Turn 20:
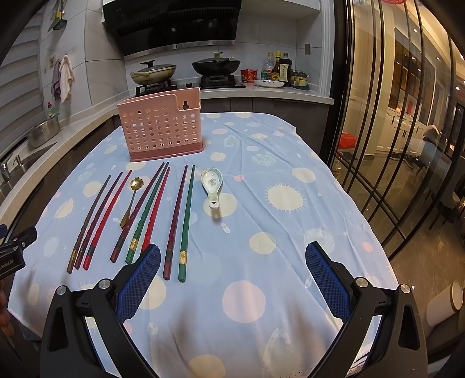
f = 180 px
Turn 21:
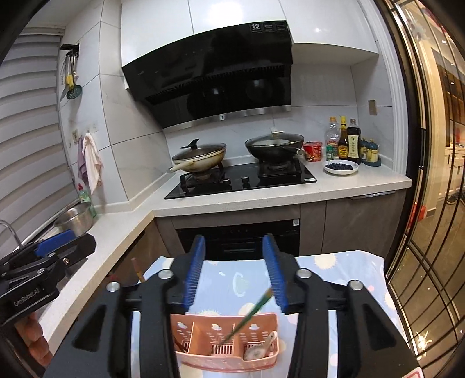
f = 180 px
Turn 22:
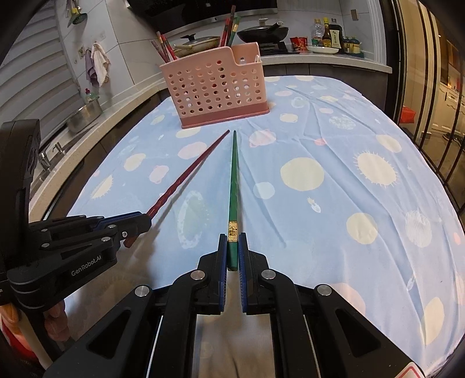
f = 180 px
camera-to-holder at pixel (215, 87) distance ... 11.2 inches
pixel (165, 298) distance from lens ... 2.6 inches
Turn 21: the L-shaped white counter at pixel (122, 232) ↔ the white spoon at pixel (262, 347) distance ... 26.5 inches
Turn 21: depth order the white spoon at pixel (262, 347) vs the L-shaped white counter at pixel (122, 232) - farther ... The L-shaped white counter
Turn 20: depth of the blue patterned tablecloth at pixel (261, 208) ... 10.6 inches
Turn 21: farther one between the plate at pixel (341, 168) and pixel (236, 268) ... The plate at pixel (341, 168)
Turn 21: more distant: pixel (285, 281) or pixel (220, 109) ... Pixel (220, 109)
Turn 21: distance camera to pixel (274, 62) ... 26.8 inches
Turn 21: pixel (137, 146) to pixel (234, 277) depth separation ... 18.7 inches
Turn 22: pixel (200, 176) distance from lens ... 9.0 inches
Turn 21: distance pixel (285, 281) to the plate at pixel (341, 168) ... 35.3 inches
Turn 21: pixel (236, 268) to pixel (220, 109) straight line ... 37.7 inches
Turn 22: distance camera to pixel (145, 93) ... 27.6 inches
